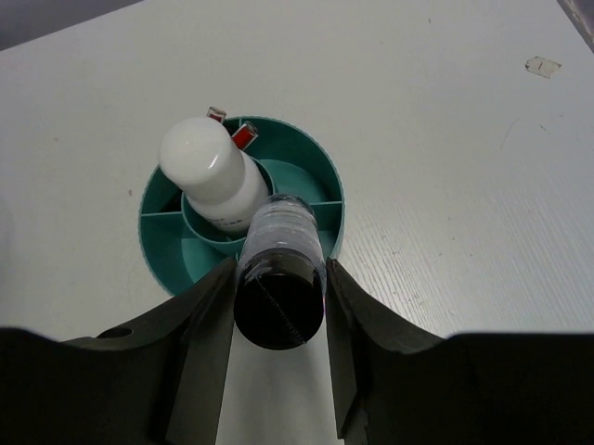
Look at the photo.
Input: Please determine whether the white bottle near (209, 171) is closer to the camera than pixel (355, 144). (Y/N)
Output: Y
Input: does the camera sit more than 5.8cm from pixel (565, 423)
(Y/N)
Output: N
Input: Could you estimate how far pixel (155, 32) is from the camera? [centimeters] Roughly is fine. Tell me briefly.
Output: From the lens, pixel (155, 32) is about 43cm away.
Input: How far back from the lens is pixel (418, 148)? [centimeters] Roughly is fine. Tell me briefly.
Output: Looking through the camera, pixel (418, 148) is about 35cm away.
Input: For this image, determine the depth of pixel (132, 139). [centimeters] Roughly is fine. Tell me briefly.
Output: In this image, the depth of pixel (132, 139) is roughly 40cm.
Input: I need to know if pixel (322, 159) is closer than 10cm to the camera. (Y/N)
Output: N
